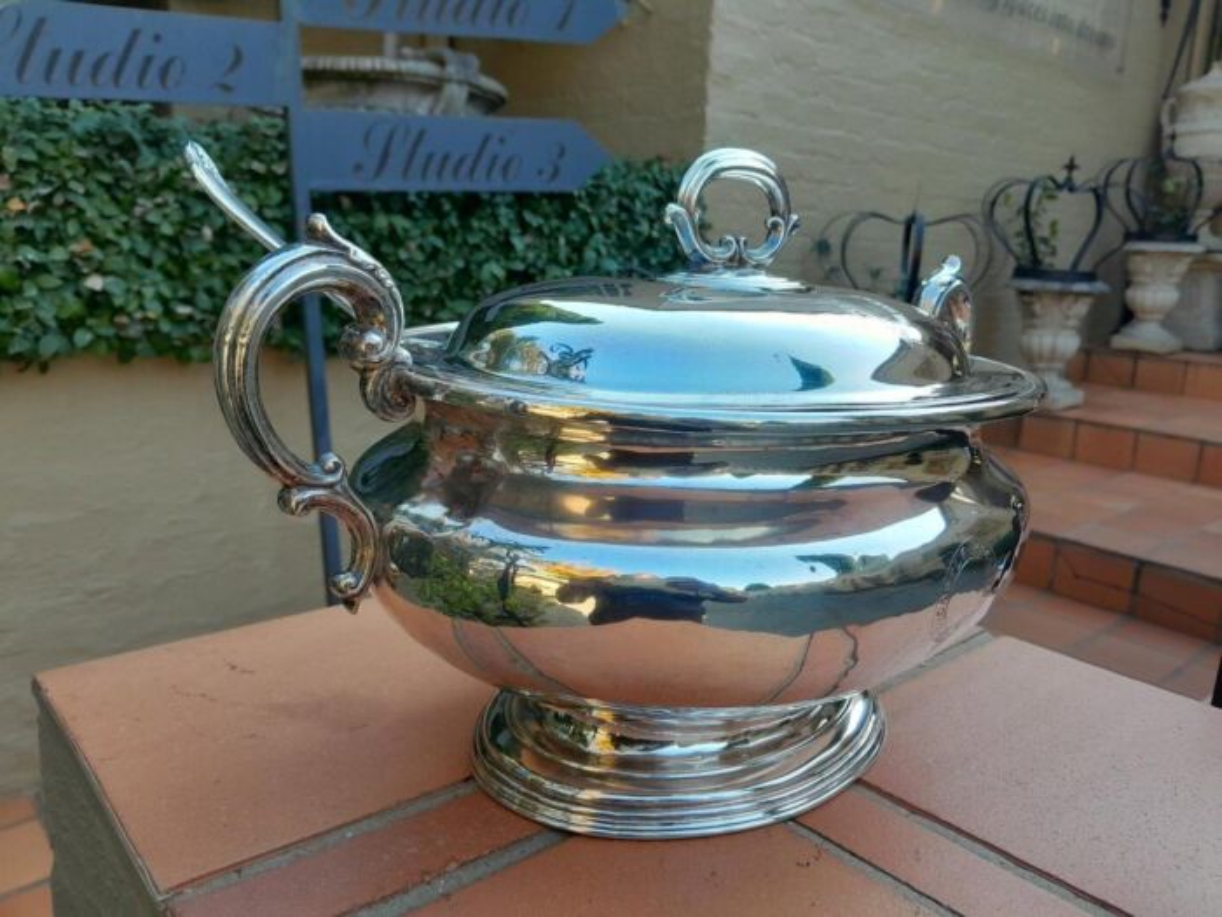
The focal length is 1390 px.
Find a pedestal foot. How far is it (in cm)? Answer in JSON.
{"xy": [671, 762], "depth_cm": 60.4}
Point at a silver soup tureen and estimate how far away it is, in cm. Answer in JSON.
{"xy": [657, 510], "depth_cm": 52.8}
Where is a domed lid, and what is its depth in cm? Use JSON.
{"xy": [725, 339], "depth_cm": 54.4}
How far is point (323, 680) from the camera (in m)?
0.75
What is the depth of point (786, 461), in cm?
53.0
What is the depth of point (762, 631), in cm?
52.9
